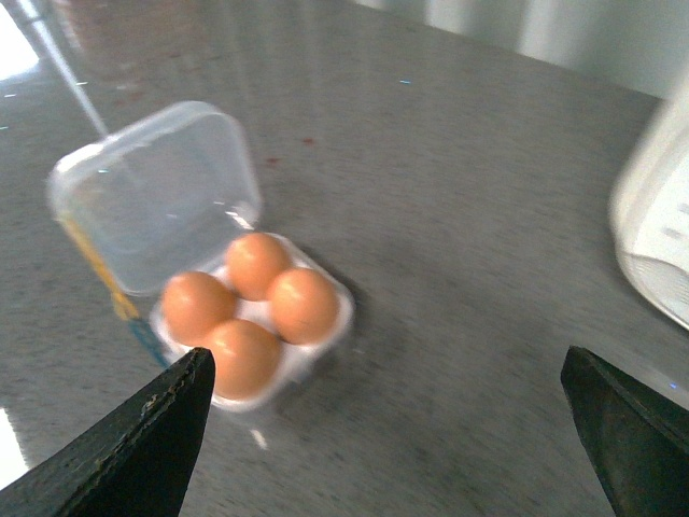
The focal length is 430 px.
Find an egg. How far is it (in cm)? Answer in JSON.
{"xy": [256, 257], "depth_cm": 25.9}
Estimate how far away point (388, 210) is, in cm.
34.9
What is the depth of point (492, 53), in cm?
49.6
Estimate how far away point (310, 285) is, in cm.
23.8
